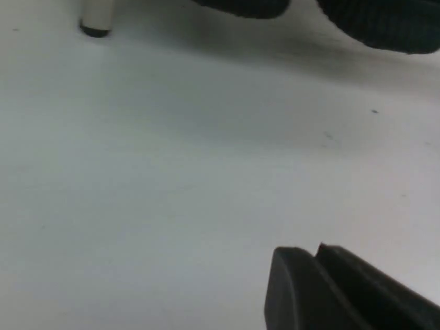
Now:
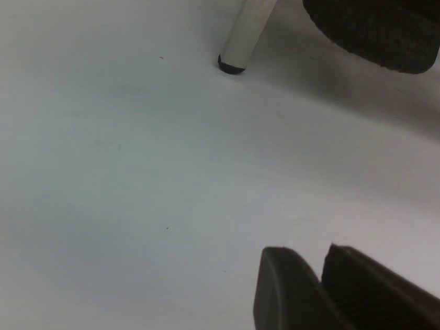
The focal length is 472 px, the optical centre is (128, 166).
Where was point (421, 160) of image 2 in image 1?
[295, 100]
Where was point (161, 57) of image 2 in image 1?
[16, 29]
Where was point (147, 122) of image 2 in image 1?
[4, 109]
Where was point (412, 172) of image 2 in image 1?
[287, 114]
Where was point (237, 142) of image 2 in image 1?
[107, 115]
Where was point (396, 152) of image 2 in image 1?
[271, 95]
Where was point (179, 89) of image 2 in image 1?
[40, 64]
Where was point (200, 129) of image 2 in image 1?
[66, 107]
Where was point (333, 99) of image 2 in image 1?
[205, 49]
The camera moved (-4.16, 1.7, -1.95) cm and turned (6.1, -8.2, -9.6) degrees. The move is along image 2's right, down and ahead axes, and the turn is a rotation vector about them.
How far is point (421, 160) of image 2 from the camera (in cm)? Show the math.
Match in image 1: (295, 100)
Lens distortion: small
Corrected for the turn = (295, 100) rotated by (-6.1, 8.2, 9.6) degrees = (379, 184)
Shift in x = 379 − 421 = -42 px
Pixels from centre = 379 − 128 = 251 px
Depth = (focal length × move right − pixels from centre × move ahead) ÷ shift = (472 × (-4.16) − 251 × (-1.95)) ÷ (-42) = (-1963.52 − (-489.45)) ÷ (-42) = -1474.07 ÷ (-42) = 35.1 cm
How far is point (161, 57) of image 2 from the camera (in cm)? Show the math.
Match in image 1: (16, 29)
Lens distortion: small
Corrected for the turn = (16, 29) rotated by (-6.1, 8.2, 9.6) degrees = (106, 74)
Shift in x = 106 − 161 = -55 px
Pixels from centre = 106 − 128 = -22 px
Depth = (focal length × move right − pixels from centre × move ahead) ÷ shift = (472 × (-4.16) − (-22) × (-1.95)) ÷ (-55) = (-1963.52 − 42.9) ÷ (-55) = -2006.42 ÷ (-55) = 36.5 cm
